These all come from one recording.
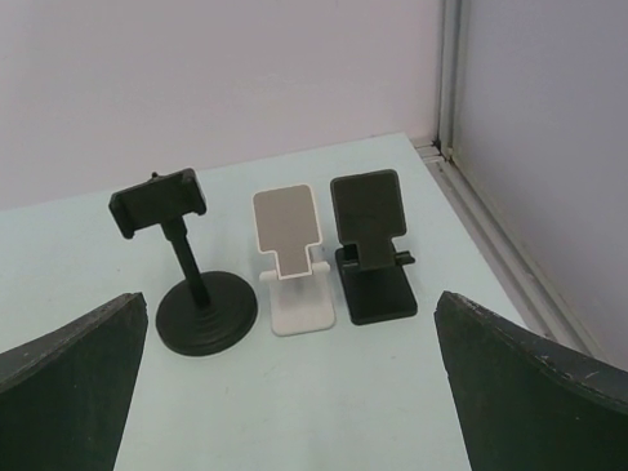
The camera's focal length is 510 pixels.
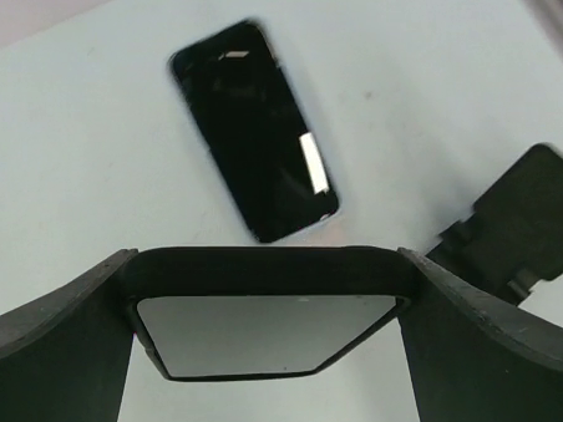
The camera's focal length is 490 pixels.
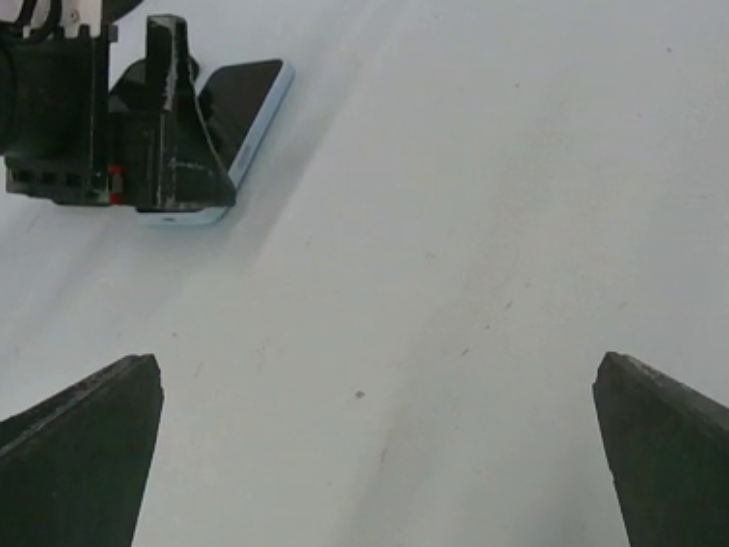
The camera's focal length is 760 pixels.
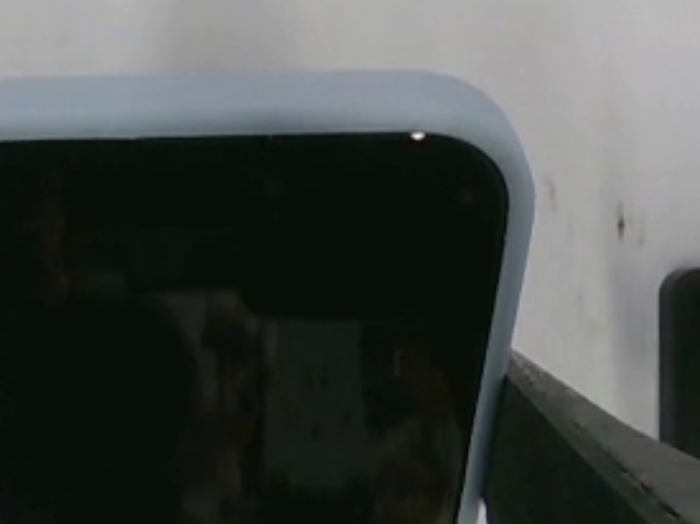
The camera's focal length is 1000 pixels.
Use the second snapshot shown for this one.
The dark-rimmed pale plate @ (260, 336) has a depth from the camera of 14.9 centimeters.
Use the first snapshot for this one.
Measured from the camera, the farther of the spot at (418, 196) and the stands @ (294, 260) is the spot at (418, 196).
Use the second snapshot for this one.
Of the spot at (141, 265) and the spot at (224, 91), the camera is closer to the spot at (141, 265).
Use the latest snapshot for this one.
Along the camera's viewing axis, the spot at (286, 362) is 12.9 centimeters out.
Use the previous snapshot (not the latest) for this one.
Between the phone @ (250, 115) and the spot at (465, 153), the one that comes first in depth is the spot at (465, 153).
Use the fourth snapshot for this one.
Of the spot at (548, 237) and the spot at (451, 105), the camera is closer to the spot at (451, 105).
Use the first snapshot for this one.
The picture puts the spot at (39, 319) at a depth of 57.0 centimeters.
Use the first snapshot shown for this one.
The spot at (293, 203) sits 51.0 centimeters from the camera.
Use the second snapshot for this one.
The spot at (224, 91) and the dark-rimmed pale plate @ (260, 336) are 20.5 centimeters apart.
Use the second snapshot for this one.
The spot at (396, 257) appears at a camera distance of 12.6 centimeters.
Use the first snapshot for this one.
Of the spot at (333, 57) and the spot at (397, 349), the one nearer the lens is the spot at (397, 349).
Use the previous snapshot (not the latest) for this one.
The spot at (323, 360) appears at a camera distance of 39.7 centimeters.
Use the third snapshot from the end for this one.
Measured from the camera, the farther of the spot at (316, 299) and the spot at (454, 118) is the spot at (454, 118).
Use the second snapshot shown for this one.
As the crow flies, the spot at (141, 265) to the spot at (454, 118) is 38.4 centimeters.
